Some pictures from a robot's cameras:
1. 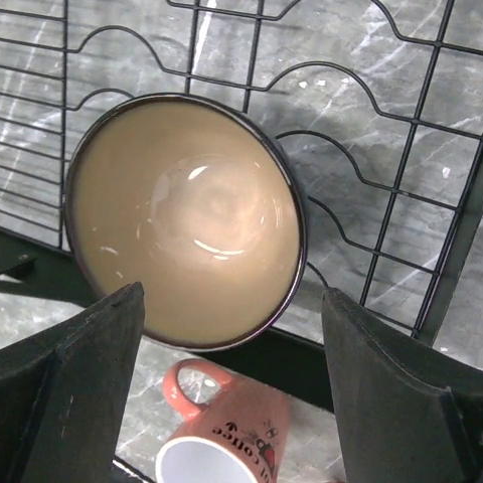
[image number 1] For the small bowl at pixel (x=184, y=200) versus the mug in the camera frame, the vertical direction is up.
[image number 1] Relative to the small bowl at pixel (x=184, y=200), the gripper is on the right.
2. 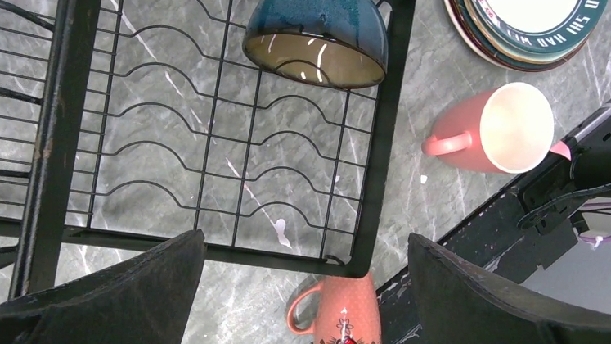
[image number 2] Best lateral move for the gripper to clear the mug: left.
